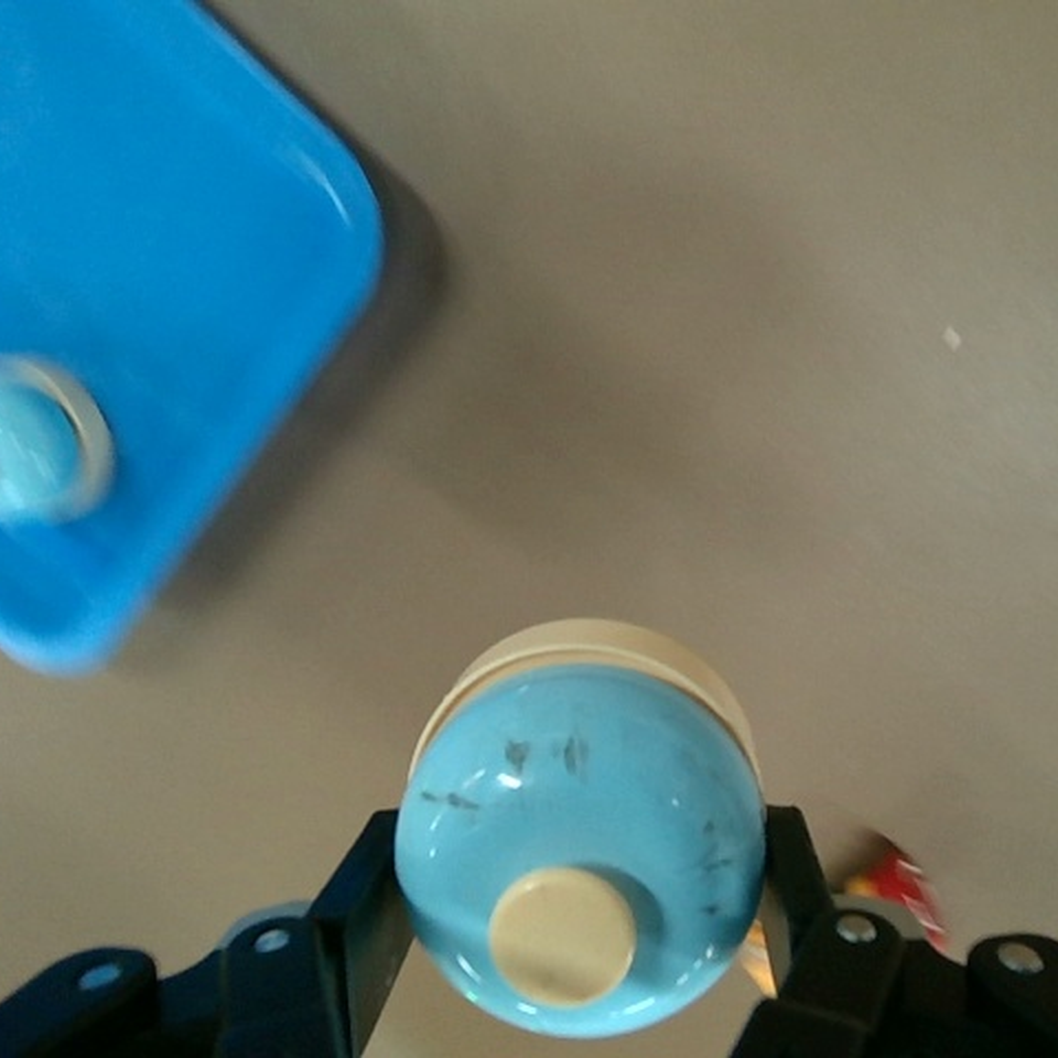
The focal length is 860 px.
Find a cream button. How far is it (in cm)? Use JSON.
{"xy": [560, 924], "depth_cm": 11.1}
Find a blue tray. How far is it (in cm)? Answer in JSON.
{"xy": [155, 225], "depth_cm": 32.6}
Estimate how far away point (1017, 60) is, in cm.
26.9
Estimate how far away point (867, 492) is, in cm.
31.5
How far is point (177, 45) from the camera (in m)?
0.305
